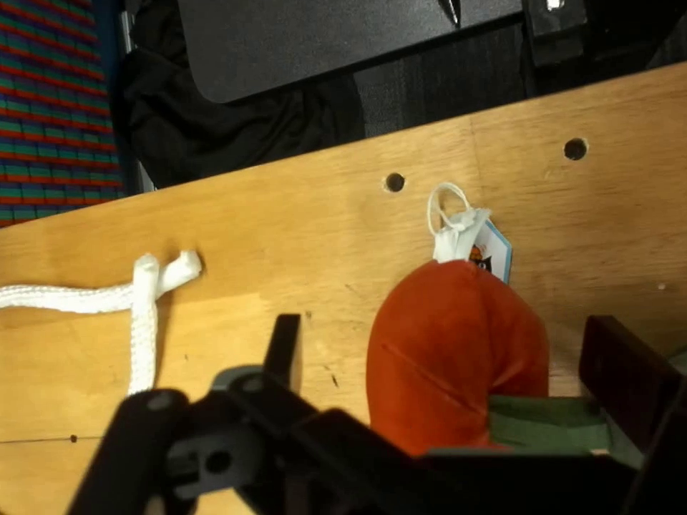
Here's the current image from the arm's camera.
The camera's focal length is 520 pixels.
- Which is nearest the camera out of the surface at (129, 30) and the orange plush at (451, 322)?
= orange plush at (451, 322)
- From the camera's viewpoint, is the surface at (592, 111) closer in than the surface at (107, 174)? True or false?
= true
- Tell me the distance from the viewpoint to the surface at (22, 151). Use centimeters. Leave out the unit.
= 103.1
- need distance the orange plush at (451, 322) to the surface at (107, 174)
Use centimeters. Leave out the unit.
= 123.9
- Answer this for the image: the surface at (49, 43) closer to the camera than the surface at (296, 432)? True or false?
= false
